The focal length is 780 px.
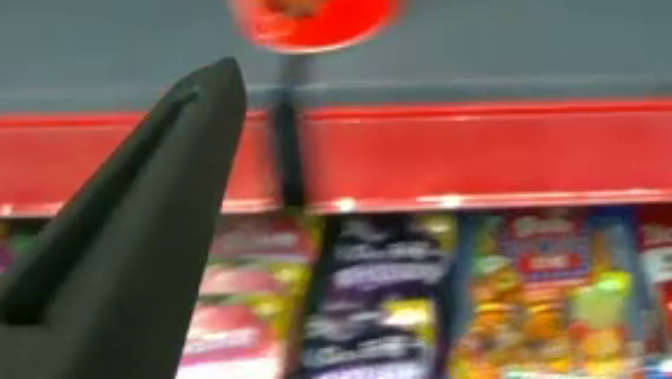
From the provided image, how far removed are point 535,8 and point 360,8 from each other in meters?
0.074

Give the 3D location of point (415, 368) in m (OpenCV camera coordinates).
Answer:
(0.069, 0.148, 0.659)

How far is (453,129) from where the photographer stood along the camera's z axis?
28.6cm

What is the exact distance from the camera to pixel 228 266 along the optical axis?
0.737 m

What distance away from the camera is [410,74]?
11.65 inches

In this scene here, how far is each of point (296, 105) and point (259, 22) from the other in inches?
1.63

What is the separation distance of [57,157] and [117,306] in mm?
263

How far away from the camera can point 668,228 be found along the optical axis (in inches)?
27.30

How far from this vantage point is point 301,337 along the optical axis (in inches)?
27.50

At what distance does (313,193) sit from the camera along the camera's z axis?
0.309m

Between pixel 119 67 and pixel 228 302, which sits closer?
pixel 119 67

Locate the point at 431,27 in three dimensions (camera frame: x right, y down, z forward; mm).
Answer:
(40, -66, 314)

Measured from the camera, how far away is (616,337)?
0.621 m

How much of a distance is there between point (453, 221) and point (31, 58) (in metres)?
0.452

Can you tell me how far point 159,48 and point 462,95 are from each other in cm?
13.0

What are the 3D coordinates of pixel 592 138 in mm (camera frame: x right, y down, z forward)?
(95, -18, 277)

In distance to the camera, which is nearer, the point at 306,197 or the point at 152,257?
the point at 152,257

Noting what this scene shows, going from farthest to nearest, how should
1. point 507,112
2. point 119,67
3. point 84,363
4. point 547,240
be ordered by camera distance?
point 547,240 → point 119,67 → point 507,112 → point 84,363

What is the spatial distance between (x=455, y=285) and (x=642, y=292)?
0.533 feet

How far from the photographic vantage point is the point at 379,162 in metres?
0.297

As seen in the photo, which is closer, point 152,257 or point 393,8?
point 152,257

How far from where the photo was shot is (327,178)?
0.305 m

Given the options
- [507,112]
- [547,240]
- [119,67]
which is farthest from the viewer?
[547,240]
